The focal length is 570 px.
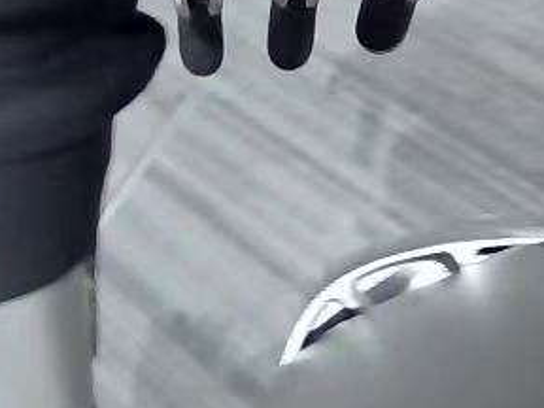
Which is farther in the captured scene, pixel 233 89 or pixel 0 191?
pixel 233 89

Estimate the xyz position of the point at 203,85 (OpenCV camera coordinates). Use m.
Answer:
(-0.078, -0.134, 0.634)

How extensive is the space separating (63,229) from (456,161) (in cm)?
54.8

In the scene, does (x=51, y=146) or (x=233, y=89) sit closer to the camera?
(x=51, y=146)

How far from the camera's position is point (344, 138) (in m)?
0.60

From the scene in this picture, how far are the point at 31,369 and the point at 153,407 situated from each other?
0.56 metres

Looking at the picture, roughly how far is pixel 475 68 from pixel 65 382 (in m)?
0.59

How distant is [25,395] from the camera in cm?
6.8

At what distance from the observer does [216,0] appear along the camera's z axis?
0.507ft

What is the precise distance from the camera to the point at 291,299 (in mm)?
581

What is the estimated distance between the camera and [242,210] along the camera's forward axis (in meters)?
0.60

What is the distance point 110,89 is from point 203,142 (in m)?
0.57

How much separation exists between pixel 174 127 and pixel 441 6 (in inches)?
12.16

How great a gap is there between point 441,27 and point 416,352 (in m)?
0.50

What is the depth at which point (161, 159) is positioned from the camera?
2.058 ft

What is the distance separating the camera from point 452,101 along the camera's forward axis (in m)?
0.59

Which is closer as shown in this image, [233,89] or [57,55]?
[57,55]

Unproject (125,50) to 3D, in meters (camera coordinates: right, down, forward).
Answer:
(-0.016, -0.017, 0.059)

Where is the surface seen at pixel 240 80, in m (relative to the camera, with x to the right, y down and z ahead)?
(-0.035, -0.138, 0.626)

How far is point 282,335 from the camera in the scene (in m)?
0.58

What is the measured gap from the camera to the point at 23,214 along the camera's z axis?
5.8 cm
